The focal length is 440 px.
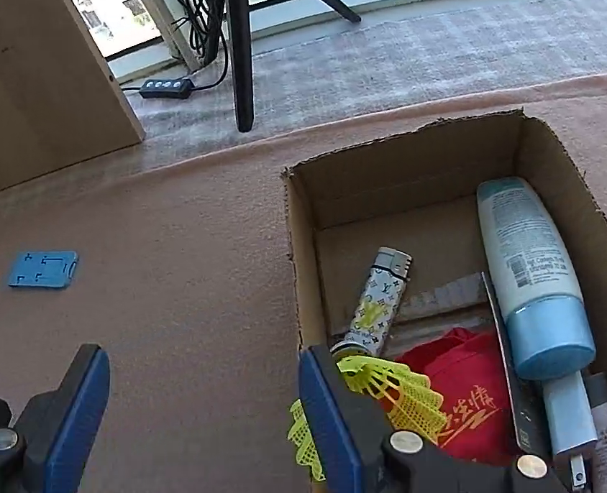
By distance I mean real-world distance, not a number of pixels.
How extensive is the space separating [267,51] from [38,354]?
15.00 inches

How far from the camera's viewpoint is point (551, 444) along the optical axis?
6.75 inches

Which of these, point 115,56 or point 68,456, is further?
point 115,56

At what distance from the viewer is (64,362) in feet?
0.971

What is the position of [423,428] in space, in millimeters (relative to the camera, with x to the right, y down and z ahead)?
(52, 73, 167)

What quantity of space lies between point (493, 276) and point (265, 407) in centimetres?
15.0

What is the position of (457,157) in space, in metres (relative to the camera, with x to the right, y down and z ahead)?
(0.100, -0.055, 0.268)

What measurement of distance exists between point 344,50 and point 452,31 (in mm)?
118

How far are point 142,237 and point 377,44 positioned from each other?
11.70 inches

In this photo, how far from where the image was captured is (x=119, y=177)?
1.306 feet

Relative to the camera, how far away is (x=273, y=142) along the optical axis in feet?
1.194

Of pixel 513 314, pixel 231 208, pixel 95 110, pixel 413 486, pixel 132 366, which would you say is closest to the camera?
pixel 413 486

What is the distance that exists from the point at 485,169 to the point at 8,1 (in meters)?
0.414

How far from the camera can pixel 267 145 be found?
364 mm

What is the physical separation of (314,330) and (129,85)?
40.6cm

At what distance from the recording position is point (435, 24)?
415mm

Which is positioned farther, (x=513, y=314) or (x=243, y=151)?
(x=243, y=151)

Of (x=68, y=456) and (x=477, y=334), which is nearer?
(x=68, y=456)

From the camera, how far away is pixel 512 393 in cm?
16.9

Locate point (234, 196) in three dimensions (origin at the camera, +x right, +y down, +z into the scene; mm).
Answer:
(-54, -39, 345)

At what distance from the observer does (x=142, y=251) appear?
1.104ft

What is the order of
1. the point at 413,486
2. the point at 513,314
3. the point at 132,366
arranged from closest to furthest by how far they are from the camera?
the point at 413,486 → the point at 513,314 → the point at 132,366

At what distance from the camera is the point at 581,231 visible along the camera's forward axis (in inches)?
8.57
